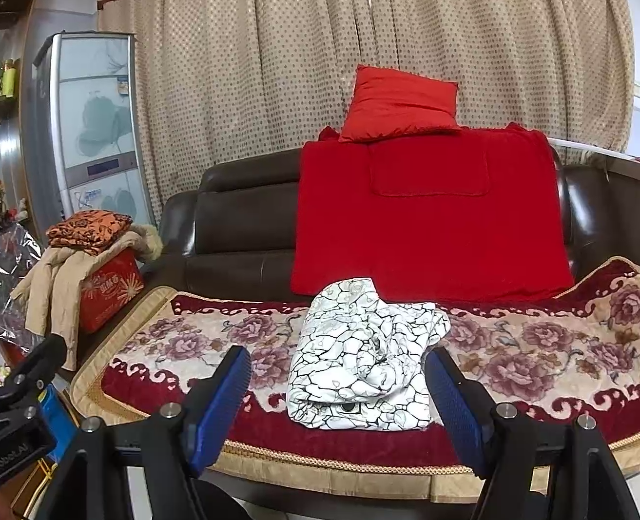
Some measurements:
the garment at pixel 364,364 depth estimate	16.5in
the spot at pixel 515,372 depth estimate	17.9in
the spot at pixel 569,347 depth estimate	18.3in
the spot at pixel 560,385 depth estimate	15.1in
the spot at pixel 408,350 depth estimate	18.6in
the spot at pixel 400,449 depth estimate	15.3in
